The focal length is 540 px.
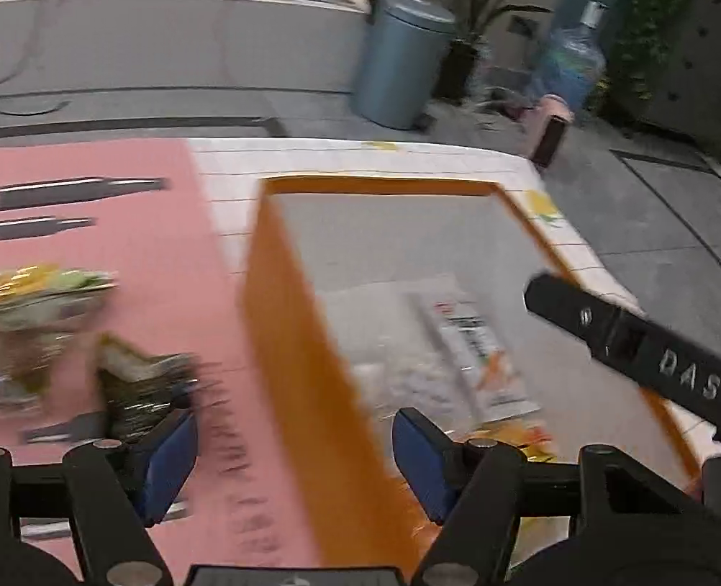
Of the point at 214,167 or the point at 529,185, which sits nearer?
the point at 214,167

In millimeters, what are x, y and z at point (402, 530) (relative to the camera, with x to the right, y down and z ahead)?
(20, 100, 212)

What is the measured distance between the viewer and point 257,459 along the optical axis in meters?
0.330

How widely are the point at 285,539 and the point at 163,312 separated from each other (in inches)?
7.59

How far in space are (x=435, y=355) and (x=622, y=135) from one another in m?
2.502

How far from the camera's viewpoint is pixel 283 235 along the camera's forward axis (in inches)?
12.37

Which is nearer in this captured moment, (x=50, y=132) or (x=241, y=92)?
(x=50, y=132)

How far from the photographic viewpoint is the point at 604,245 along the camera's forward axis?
151.7 centimetres

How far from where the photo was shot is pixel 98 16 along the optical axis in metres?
1.191

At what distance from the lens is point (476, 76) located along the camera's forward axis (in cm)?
194.8

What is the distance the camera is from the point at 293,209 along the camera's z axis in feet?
1.240

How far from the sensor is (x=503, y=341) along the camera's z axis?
457 millimetres

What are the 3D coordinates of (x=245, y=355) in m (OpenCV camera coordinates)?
(-0.083, 0.046, 0.383)

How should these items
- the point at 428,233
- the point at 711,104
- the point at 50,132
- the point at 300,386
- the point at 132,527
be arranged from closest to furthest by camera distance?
the point at 132,527 → the point at 300,386 → the point at 428,233 → the point at 50,132 → the point at 711,104

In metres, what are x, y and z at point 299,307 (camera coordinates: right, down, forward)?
(-0.034, 0.008, 0.298)

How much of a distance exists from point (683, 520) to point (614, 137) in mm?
2689

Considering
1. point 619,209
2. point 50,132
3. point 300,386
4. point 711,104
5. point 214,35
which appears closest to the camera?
point 300,386

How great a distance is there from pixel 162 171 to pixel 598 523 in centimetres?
52.1

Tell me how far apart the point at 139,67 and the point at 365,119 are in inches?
27.97

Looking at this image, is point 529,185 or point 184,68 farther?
point 184,68

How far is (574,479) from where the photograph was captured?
94mm

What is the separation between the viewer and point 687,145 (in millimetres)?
2853

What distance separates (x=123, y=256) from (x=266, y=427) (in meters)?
0.192
